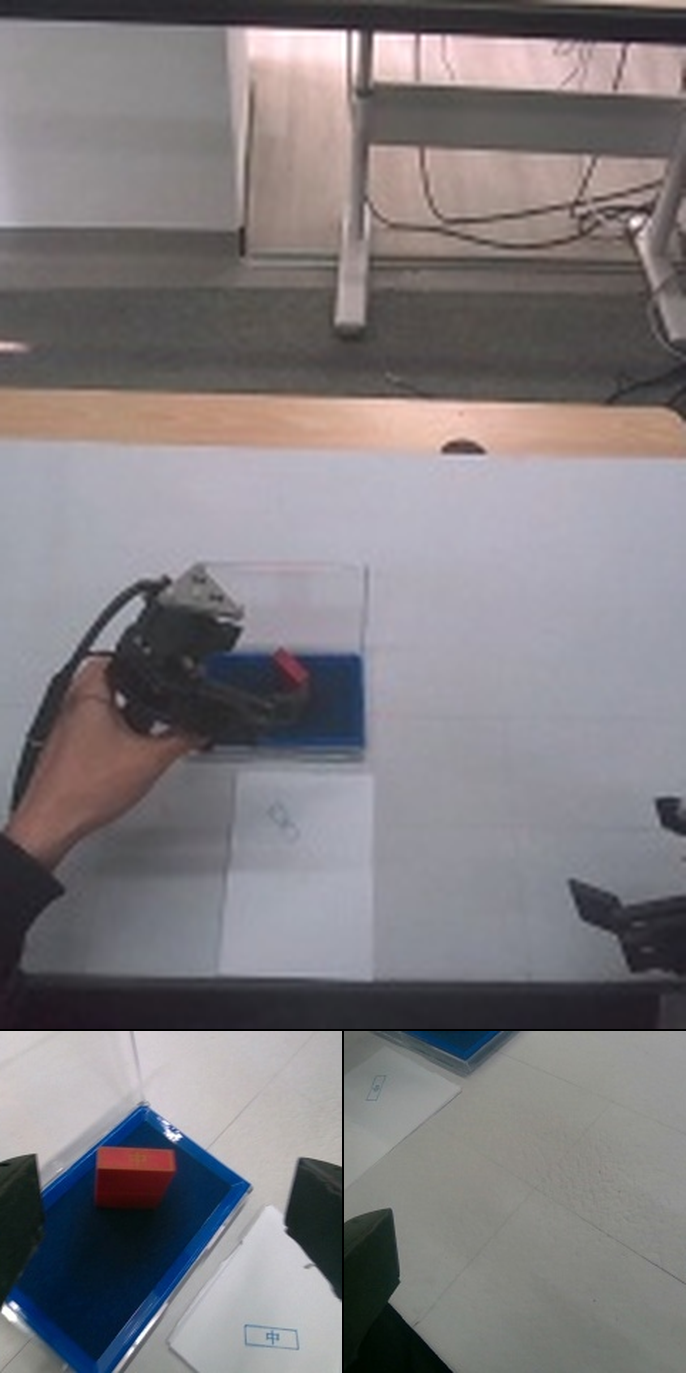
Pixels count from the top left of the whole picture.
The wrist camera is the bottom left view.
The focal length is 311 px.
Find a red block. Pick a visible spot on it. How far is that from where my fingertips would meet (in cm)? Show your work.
Where the fingertips would meet: at (157, 1188), depth ≈ 10.8 cm
Red block: at (133, 1178), depth ≈ 13.4 cm
Forward = object depth - fingertip depth = 13.4 - 10.8 = 2.6 cm
Right of the fingertips ≈ -0.9 cm
Down from the fingertips ≈ -0.6 cm
Distance = √(forward² + right² + down²) = √(2.6² + (-0.9)² + (-0.6)²) = 2.8 cm
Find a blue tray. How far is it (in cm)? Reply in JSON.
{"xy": [201, 1245], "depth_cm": 16.1}
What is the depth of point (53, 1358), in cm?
14.3
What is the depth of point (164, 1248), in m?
0.16
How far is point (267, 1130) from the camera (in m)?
0.22
